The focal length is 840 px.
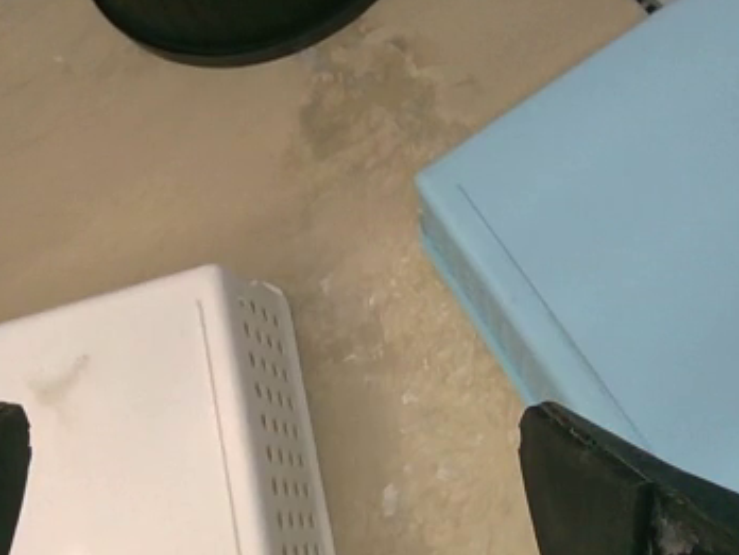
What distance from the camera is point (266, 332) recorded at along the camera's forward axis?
0.41m

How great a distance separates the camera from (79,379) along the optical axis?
1.220 feet

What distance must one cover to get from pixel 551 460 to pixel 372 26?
0.39 meters

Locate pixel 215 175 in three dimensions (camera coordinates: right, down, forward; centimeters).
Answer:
(-9.0, -5.9, 48.4)

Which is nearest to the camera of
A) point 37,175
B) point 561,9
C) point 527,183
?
point 527,183

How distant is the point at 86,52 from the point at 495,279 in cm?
32.8

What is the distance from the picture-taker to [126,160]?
1.639ft

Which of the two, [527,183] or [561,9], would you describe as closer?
[527,183]

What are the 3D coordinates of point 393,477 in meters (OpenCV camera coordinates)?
(0.012, 0.100, 0.416)

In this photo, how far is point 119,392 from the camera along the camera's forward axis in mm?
367

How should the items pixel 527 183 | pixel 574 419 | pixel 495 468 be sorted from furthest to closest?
pixel 495 468, pixel 527 183, pixel 574 419

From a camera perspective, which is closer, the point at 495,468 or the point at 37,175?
the point at 495,468

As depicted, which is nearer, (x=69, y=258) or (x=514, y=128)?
(x=514, y=128)

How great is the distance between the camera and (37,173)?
0.51m

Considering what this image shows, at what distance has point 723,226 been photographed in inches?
13.26

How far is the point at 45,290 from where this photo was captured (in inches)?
19.12

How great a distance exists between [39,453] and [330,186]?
210mm

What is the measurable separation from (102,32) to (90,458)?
295 millimetres

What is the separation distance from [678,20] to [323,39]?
0.669 ft

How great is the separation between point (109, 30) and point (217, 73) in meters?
0.09

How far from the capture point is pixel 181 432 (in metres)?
0.36

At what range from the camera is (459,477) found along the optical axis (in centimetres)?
41.0

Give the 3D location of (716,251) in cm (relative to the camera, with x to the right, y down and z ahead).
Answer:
(13.2, -0.9, 33.5)
